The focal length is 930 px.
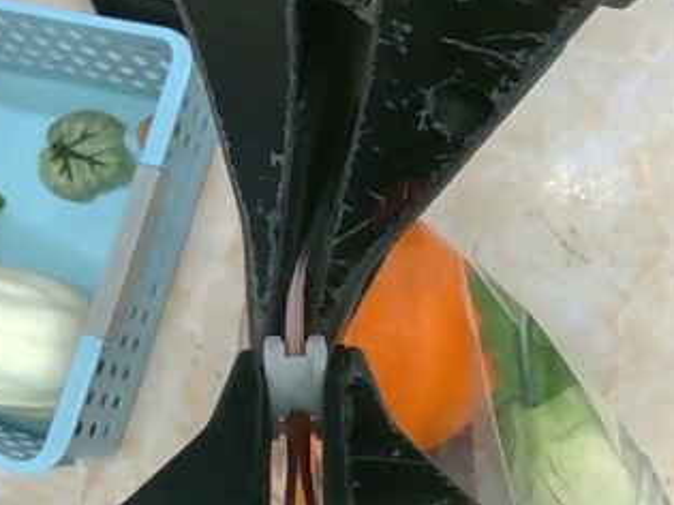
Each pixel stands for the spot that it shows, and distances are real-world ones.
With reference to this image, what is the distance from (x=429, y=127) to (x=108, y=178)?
0.421 meters

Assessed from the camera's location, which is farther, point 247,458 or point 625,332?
point 625,332

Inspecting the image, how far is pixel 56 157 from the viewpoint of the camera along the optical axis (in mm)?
513

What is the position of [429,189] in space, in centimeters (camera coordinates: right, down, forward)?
(1.2, -0.8, 11.8)

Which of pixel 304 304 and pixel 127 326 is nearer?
pixel 304 304

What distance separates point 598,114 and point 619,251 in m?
0.070

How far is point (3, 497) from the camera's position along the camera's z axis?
1.567 ft

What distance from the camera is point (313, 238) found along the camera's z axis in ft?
0.436

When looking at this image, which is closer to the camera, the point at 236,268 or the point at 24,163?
the point at 236,268

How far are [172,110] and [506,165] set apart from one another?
0.166 m

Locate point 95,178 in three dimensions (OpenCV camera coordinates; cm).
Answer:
(-13.4, -4.1, 50.7)

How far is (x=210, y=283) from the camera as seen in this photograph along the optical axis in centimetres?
48.1

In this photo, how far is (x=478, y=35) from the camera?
0.090m

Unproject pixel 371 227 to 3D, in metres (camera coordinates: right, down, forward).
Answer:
(0.004, -0.003, 0.125)

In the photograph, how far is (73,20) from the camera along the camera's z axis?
43.7cm

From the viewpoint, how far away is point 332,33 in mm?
110

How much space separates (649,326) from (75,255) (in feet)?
0.971

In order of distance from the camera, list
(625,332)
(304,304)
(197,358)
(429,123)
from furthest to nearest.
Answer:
(197,358) → (625,332) → (304,304) → (429,123)

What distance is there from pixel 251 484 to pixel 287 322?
2.07 inches

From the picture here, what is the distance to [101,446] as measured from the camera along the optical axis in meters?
0.447

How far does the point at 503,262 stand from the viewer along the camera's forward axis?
0.451 meters

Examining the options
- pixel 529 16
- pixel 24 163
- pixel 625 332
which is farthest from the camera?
pixel 24 163

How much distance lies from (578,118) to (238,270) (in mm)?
187
